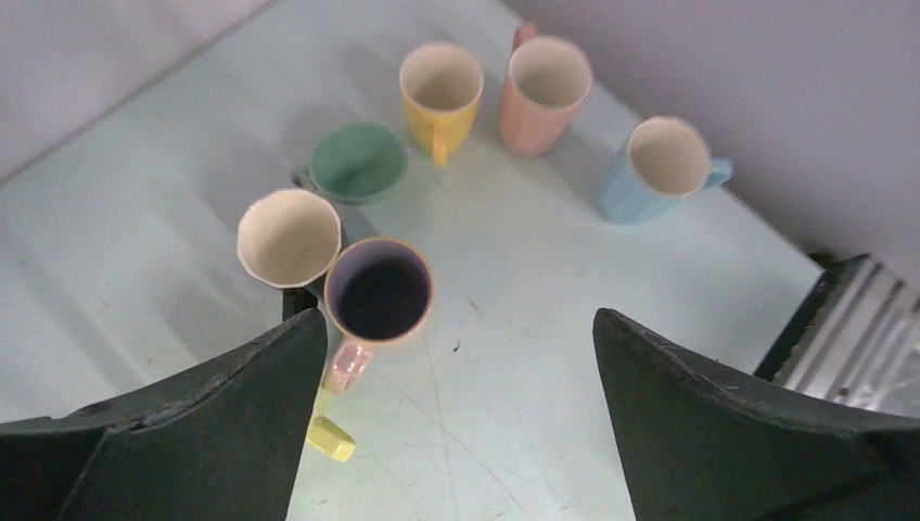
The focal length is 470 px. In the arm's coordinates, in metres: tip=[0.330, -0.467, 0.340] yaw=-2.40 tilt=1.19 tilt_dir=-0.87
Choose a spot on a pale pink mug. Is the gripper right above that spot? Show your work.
Pale pink mug: at (547, 76)
Spot straight below the gripper: (425, 381)
Offset right in the picture ≈ 0.114 m
Offset up in the picture ≈ 0.292 m
Picture right, in the arm's axes = (cos(yaw), sin(yaw)) = (cos(-2.40), sin(-2.40)) = (-0.737, -0.675)
Picture up, in the arm's axes = (-sin(yaw), cos(yaw)) = (0.675, -0.737)
Move = offset right × picture right + offset up × picture up = 0.114 × (-0.737, -0.675) + 0.292 × (0.675, -0.737) = (0.113, -0.292) m
Goal = tip + move = (0.330, -0.467) + (0.113, -0.292) = (0.443, -0.759) m
Distance to move = √(0.113² + (-0.292)²) = 0.313 m
Lined up (within 0.02 m)? 0.313 ≥ 0.02, so no
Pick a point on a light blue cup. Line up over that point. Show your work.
Light blue cup: at (662, 167)
Spot straight below the gripper: (425, 381)
Offset right in the picture ≈ 0.227 m
Offset up in the picture ≈ 0.199 m
Picture right, in the arm's axes = (cos(yaw), sin(yaw)) = (cos(-2.40), sin(-2.40)) = (-0.737, -0.675)
Picture up, in the arm's axes = (-sin(yaw), cos(yaw)) = (0.675, -0.737)
Move = offset right × picture right + offset up × picture up = 0.227 × (-0.737, -0.675) + 0.199 × (0.675, -0.737) = (-0.033, -0.300) m
Goal = tip + move = (0.330, -0.467) + (-0.033, -0.300) = (0.297, -0.767) m
Distance to move = √((-0.033)² + (-0.300)²) = 0.302 m
Lined up to begin with (within 0.02 m)? 0.302 ≥ 0.02, so no
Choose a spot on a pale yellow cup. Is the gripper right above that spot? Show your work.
Pale yellow cup: at (442, 78)
Spot straight below the gripper: (425, 381)
Offset right in the picture ≈ 0.008 m
Offset up in the picture ≈ 0.287 m
Picture right, in the arm's axes = (cos(yaw), sin(yaw)) = (cos(-2.40), sin(-2.40)) = (-0.737, -0.675)
Picture up, in the arm's axes = (-sin(yaw), cos(yaw)) = (0.675, -0.737)
Move = offset right × picture right + offset up × picture up = 0.008 × (-0.737, -0.675) + 0.287 × (0.675, -0.737) = (0.188, -0.217) m
Goal = tip + move = (0.330, -0.467) + (0.188, -0.217) = (0.518, -0.684) m
Distance to move = √(0.188² + (-0.217)²) = 0.287 m
Lined up (within 0.02 m)? 0.287 ≥ 0.02, so no
